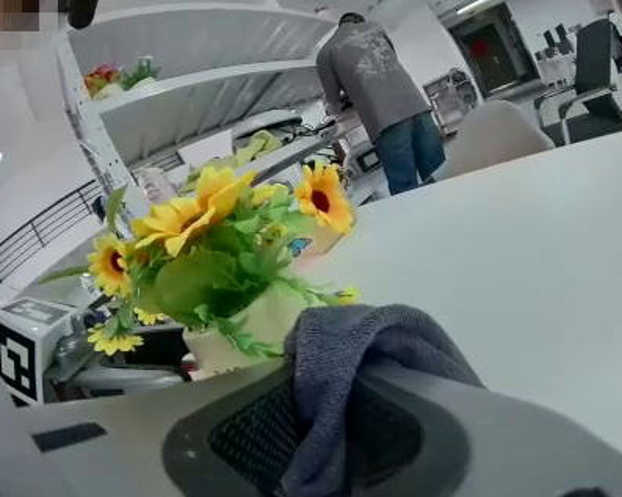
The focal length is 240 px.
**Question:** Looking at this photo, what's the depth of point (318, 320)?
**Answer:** around 9.7 centimeters

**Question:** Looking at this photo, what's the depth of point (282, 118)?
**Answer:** around 112.4 centimeters

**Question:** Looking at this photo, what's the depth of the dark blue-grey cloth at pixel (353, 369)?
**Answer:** around 8.1 centimeters

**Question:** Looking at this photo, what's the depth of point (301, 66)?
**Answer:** around 112.1 centimeters

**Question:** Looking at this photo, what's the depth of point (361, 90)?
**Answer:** around 101.0 centimeters

